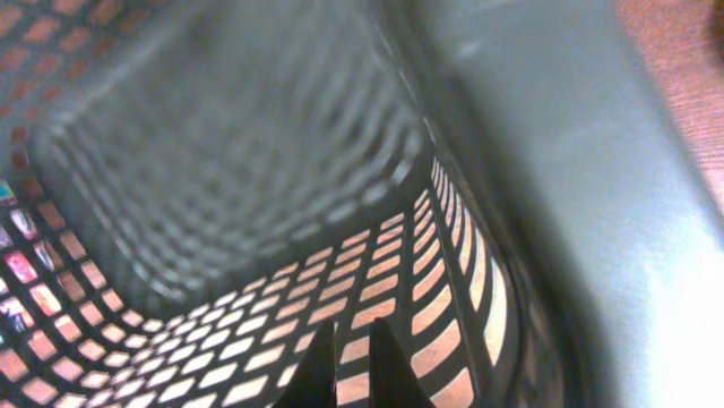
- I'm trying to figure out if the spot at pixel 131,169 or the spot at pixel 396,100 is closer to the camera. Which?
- The spot at pixel 396,100 is the nearer one.
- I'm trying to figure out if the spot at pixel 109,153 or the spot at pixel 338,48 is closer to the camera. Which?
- The spot at pixel 338,48 is the nearer one.
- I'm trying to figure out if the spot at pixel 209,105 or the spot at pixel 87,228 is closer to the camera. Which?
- The spot at pixel 209,105 is the nearer one.
